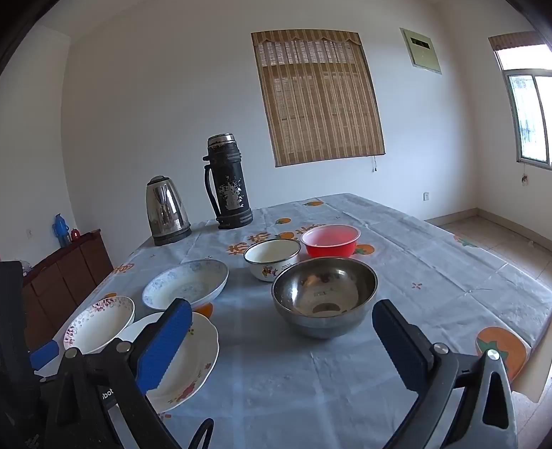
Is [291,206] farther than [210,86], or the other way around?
[210,86]

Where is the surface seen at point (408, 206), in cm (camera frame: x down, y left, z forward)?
(-23.9, -156.0, 224.0)

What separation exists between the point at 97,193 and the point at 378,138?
319.0cm

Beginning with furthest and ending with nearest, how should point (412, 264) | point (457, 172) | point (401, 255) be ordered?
point (457, 172) → point (401, 255) → point (412, 264)

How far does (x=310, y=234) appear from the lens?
0.453m

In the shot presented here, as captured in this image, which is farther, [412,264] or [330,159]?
[330,159]

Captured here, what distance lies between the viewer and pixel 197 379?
0.171m

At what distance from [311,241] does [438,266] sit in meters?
0.262

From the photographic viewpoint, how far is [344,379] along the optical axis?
0.172 m

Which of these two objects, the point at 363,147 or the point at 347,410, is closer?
the point at 347,410

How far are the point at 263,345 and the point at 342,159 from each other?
6.883ft

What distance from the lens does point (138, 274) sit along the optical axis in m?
0.511

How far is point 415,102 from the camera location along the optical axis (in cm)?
191.9

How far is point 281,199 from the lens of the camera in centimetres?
210.5

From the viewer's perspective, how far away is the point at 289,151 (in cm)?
202.6

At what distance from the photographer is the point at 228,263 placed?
19.21 inches

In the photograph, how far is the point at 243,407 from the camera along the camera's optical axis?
0.158 meters

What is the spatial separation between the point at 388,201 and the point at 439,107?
62.06 inches

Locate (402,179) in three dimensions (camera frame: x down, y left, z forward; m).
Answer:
(-0.533, -1.428, 2.152)

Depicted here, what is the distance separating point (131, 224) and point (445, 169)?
3.868 meters

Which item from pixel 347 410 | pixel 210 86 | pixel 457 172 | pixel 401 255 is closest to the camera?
pixel 347 410

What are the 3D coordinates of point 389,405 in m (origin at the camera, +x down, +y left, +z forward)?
(0.164, -0.103, 0.127)

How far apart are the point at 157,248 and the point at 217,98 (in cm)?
168.2
